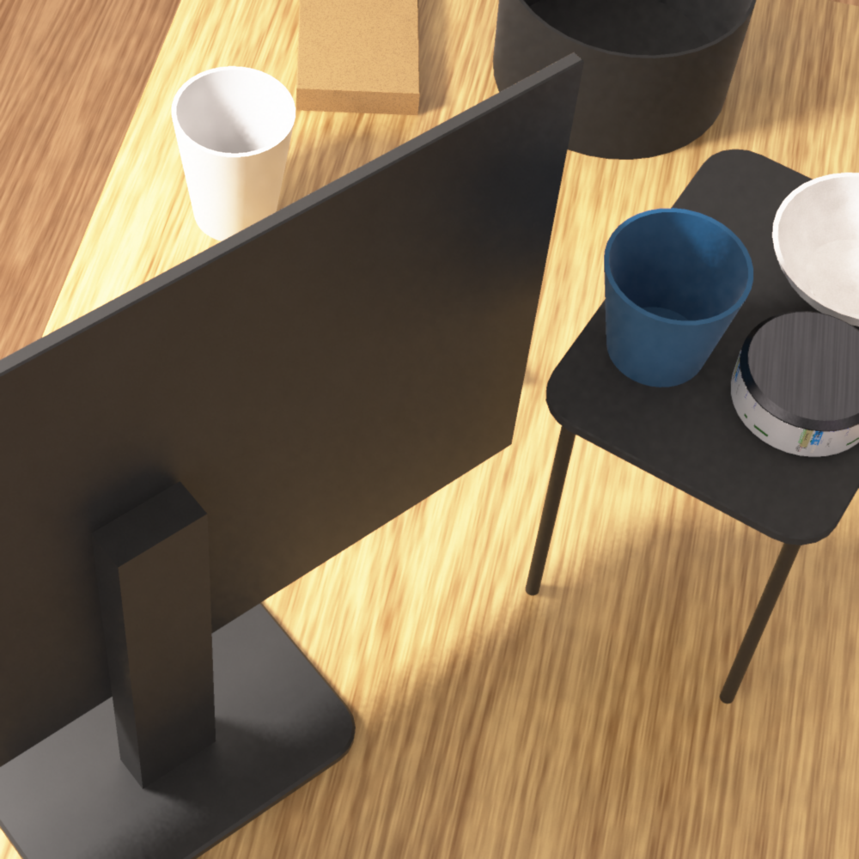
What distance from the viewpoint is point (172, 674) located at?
1.14 m

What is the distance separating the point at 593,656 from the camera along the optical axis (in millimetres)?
1316

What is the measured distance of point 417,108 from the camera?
157.7 centimetres

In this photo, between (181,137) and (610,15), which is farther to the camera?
(610,15)

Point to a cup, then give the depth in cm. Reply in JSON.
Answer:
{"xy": [233, 126], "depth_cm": 148.5}

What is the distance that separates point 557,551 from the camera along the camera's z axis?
1361 millimetres

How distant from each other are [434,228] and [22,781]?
17.93 inches

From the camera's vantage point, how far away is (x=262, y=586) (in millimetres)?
1200

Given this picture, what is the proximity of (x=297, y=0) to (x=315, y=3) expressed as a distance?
43 millimetres

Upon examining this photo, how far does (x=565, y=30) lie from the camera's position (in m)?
1.65

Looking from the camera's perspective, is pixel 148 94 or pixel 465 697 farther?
pixel 148 94

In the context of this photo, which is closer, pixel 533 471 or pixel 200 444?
pixel 200 444

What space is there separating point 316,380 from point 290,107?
422mm

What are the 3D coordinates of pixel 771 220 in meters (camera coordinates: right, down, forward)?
(0.214, -0.130, 1.234)

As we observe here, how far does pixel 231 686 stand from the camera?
1273 mm

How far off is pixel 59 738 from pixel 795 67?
0.83 meters

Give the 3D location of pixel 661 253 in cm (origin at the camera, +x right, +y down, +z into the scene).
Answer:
(13.5, -10.2, 115.3)

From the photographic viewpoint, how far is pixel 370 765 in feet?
4.13
